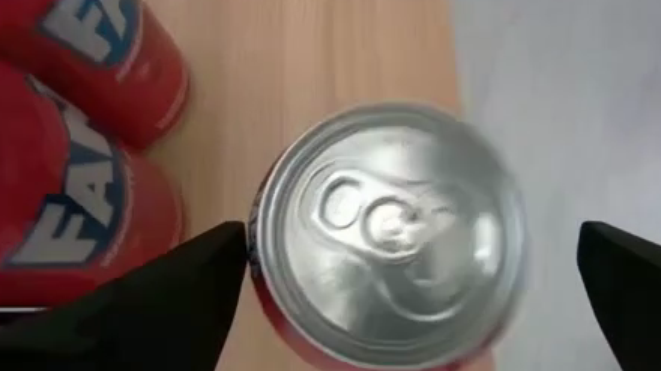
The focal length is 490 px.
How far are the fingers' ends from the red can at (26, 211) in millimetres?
The gap from the gripper tips to the red can at (26, 211) is around 87 millimetres.

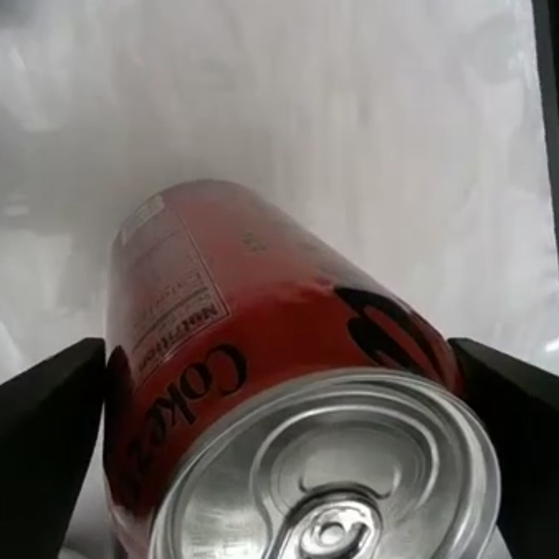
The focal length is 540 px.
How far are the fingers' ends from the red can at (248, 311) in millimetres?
The gap from the gripper tips to the red can at (248, 311) is around 33 millimetres.

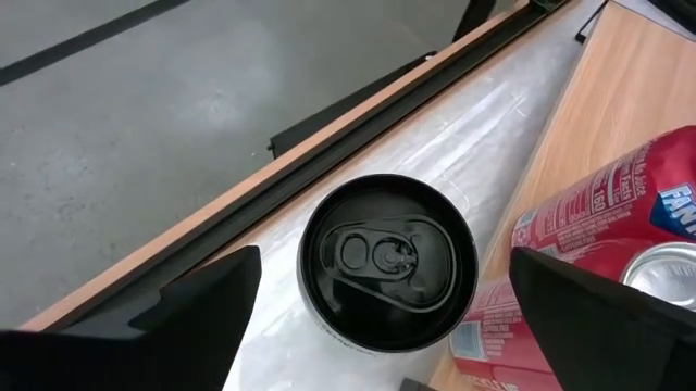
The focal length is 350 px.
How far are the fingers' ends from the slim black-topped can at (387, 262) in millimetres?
The gap from the gripper tips to the slim black-topped can at (387, 262) is around 5 millimetres.

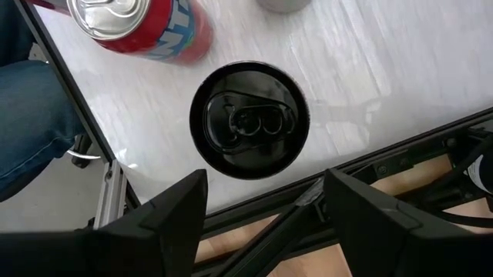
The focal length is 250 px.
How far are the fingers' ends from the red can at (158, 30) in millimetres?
The gap from the gripper tips to the red can at (158, 30) is around 118 millimetres.

